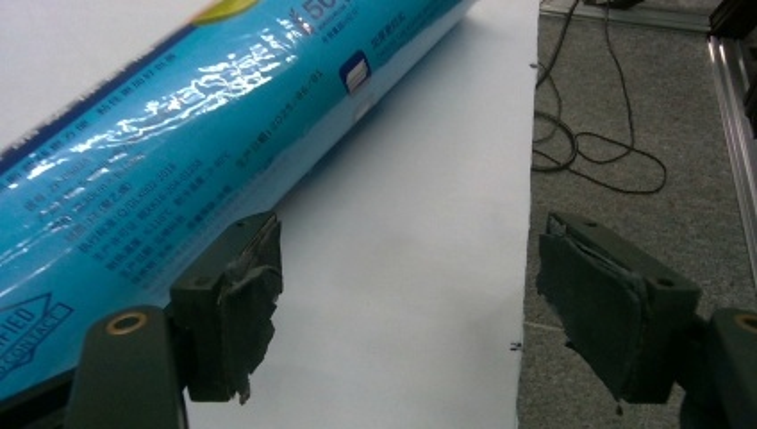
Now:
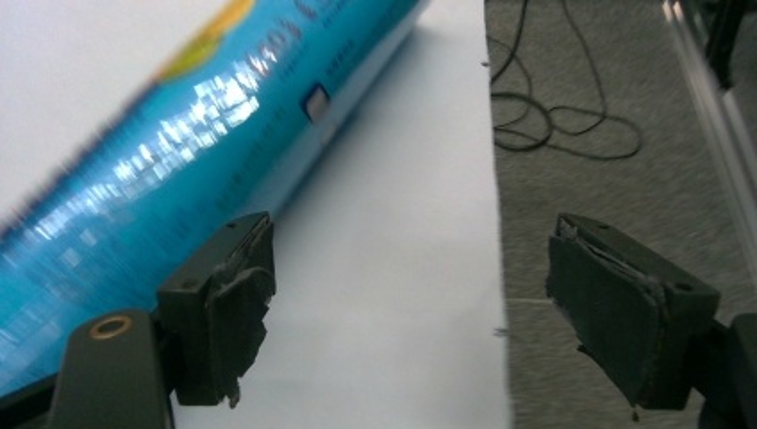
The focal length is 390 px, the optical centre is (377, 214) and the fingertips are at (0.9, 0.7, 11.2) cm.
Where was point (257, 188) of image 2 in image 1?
[282, 154]
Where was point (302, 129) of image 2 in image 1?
[338, 98]
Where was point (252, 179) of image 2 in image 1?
[278, 143]
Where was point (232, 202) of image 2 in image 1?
[254, 164]
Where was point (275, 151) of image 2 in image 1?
[306, 116]
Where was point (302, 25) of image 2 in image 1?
out of view
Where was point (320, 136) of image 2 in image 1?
[354, 110]
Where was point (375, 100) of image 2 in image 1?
[414, 85]
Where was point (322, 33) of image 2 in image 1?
out of view
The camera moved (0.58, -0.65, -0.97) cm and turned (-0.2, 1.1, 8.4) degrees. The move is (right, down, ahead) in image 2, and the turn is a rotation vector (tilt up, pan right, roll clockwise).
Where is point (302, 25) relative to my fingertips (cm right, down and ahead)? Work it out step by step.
Same point in image 1: out of view, so can't triangulate
Depth ≈ 12.6 cm
Right of the camera = (x − centre x) × depth / focal length = (302 − 377) × 12.6 / 390 = -2.4 cm
Down from the camera = (y − centre y) × depth / focal length = (25 − 214) × 12.6 / 390 = -6.1 cm
From the fingertips = (right, down, depth) − fingertips = (-2.4, -6.1, 12.6) − (0.9, 0.7, 11.2) = (-3.3, -6.8, 1.4) cm
Between the fingers? no
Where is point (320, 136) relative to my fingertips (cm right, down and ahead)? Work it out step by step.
Same point in image 1: (354, 110)
Lens distortion: small
Corrected for the turn = (354, 110) rotated by (0.2, -1.1, -8.4) degrees = (331, 113)
Parallax in y = 113 − 136 = -23 px
Pixels from centre = 113 − 214 = -101 px
Depth = (focal length × move down − pixels from centre × move ahead) / parallax = (390 × (-0.65) − (-101) × (-0.97)) / (-23) = (-253.5 − 97.97) / (-23) = -351.47 / (-23) = 15.3 cm
Right of the camera = (x − centre x) × depth / focal length = (320 − 377) × 15.3 / 390 = -2.2 cm
Down from the camera = (y − centre y) × depth / focal length = (136 − 214) × 15.3 / 390 = -3.1 cm
From the fingertips = (right, down, depth) − fingertips = (-2.2, -3.1, 15.3) − (0.9, 0.7, 11.2) = (-3.1, -3.8, 4.1) cm
Between the fingers? no
